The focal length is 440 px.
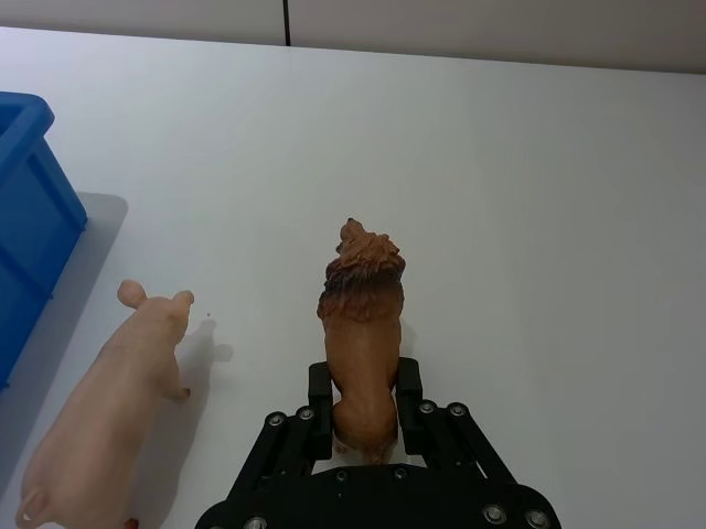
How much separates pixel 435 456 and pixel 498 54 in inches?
15.24

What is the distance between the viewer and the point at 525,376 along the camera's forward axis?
205mm

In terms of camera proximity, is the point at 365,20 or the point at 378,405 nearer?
the point at 378,405

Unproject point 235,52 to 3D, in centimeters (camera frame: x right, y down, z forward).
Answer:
(-10.4, -19.1, 38.8)

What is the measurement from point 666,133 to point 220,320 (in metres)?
0.36

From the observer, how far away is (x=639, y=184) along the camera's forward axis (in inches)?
11.68

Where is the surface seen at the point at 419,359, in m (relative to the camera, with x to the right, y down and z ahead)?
(0.033, 0.046, 0.209)

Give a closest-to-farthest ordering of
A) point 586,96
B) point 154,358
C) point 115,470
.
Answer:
point 115,470, point 154,358, point 586,96

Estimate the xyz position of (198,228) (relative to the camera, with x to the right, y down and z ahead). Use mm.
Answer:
(-91, -22, 258)

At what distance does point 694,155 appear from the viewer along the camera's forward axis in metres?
0.32

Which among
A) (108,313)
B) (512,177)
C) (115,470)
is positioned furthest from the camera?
(512,177)

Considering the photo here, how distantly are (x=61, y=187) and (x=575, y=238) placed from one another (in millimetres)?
293

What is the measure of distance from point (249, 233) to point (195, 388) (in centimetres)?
9.7

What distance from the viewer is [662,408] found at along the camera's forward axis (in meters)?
0.20

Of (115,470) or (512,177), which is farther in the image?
(512,177)

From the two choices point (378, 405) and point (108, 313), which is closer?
point (378, 405)

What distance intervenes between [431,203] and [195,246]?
0.15m

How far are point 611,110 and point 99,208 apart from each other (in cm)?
38.9

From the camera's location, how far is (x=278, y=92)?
0.35 m

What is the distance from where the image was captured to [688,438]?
18.9 cm

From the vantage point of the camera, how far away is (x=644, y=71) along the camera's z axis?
15.87 inches

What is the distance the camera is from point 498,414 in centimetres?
19.3

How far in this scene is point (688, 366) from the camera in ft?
0.69
